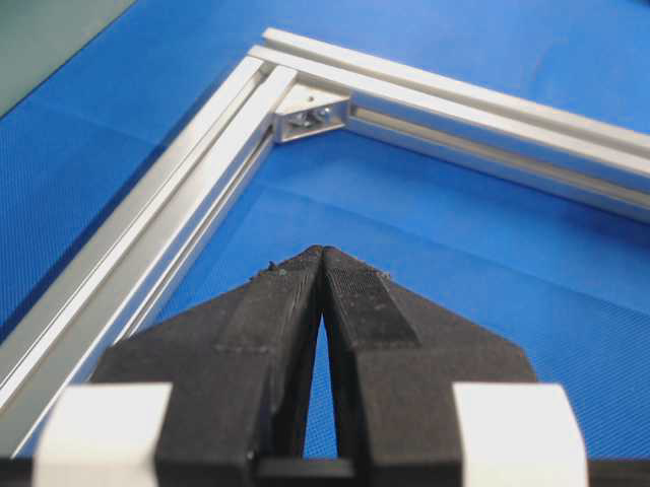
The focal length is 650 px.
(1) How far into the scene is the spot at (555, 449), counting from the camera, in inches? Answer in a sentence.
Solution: From the lens, the spot at (555, 449) is about 2.5in away.
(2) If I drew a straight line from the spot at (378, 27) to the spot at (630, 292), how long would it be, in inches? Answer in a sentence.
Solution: The real-world distance between the spot at (378, 27) and the spot at (630, 292) is approximately 8.6in.
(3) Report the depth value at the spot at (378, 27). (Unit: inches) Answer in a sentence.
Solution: The distance between the lens and the spot at (378, 27) is 15.7in.
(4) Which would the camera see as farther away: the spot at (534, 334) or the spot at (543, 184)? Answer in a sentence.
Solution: Of the spot at (534, 334) and the spot at (543, 184), the more distant from the viewpoint is the spot at (543, 184).
